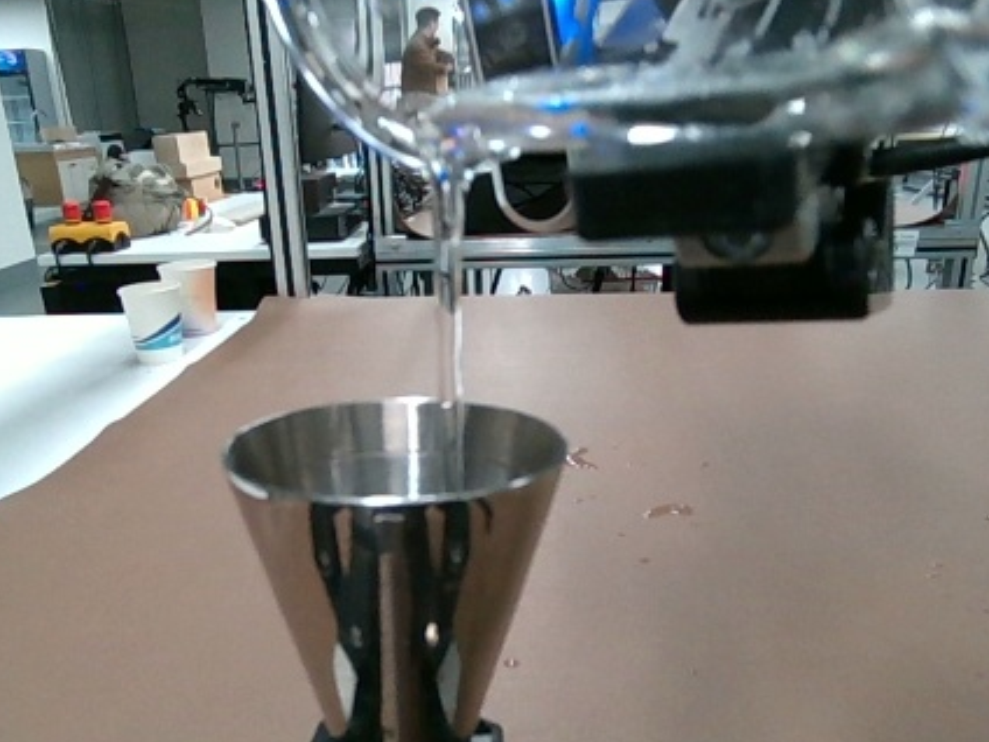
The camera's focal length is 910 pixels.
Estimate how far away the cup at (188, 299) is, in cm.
112.5
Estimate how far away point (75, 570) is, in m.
0.550
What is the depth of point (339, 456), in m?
0.141
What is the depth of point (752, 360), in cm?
91.5
